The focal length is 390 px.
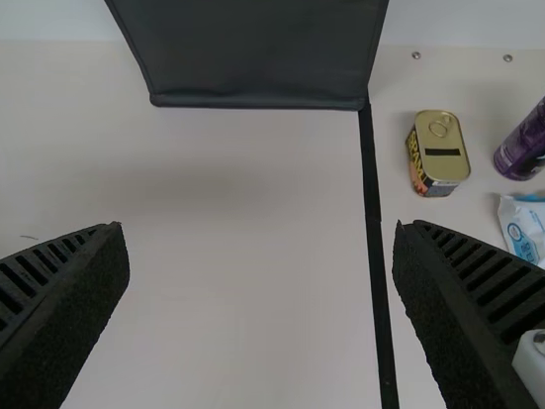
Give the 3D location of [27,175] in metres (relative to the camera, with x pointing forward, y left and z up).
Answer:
(0.506, 0.313, 0.037)

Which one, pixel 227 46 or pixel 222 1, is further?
pixel 227 46

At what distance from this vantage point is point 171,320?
0.42 metres

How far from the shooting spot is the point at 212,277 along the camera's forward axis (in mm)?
443

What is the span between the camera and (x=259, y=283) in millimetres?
439

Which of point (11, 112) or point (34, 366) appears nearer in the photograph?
point (34, 366)

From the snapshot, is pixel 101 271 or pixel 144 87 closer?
pixel 101 271

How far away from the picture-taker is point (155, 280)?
1.455 ft

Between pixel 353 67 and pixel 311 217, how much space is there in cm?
19.4

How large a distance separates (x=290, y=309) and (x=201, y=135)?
0.26 meters

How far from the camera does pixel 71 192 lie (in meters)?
0.49

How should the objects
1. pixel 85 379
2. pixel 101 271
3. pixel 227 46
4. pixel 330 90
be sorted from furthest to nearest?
1. pixel 330 90
2. pixel 227 46
3. pixel 85 379
4. pixel 101 271

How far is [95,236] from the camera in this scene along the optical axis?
10.3 cm

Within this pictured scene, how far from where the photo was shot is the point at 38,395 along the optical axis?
73 mm

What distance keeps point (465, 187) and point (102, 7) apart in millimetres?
554

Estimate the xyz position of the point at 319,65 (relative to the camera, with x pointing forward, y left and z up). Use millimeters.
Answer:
(482, -59, 172)

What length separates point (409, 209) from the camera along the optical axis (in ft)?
1.55

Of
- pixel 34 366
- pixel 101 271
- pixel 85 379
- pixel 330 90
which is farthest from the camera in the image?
pixel 330 90

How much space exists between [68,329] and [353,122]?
0.49 meters

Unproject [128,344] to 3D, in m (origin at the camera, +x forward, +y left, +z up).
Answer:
(0.415, 0.153, -0.148)

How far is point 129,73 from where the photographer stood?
575mm

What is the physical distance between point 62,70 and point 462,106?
0.58m

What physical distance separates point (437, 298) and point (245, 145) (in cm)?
45.2
